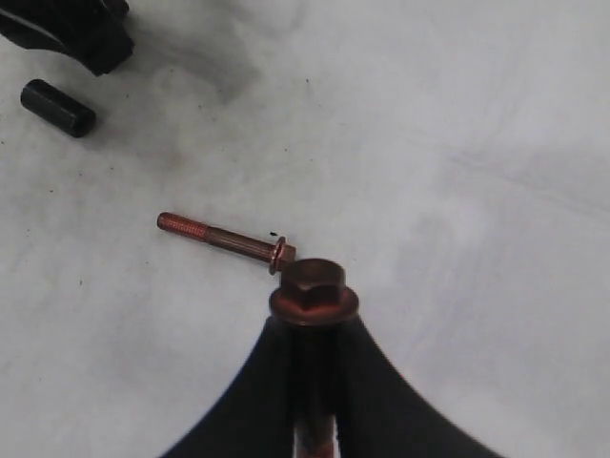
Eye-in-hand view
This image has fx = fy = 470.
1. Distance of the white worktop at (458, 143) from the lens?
0.262 m
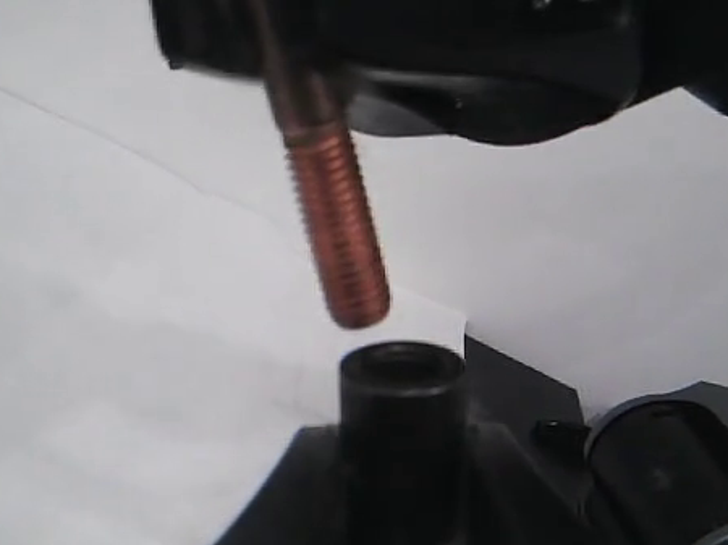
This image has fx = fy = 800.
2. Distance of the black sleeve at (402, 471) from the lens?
0.103 m
